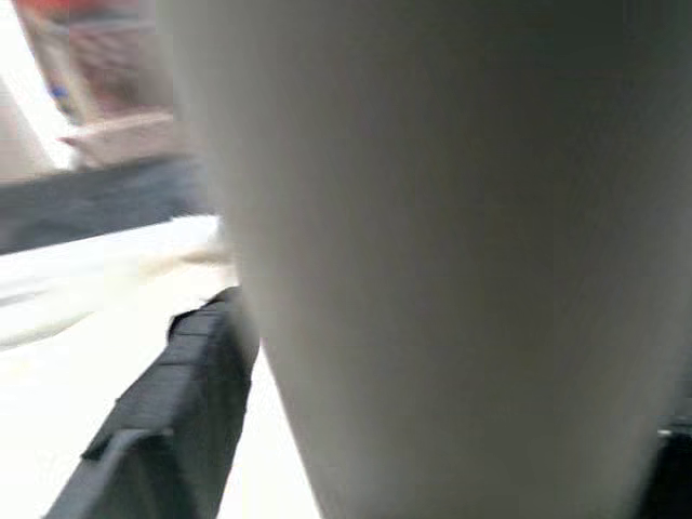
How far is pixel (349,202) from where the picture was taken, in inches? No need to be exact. Roughly 2 in
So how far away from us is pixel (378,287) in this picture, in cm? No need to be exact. Roughly 5 cm
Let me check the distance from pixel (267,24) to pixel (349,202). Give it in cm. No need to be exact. Roughly 2 cm
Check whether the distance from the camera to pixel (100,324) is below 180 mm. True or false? False
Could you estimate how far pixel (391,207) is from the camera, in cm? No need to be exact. Roughly 5 cm
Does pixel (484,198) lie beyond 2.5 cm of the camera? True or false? True
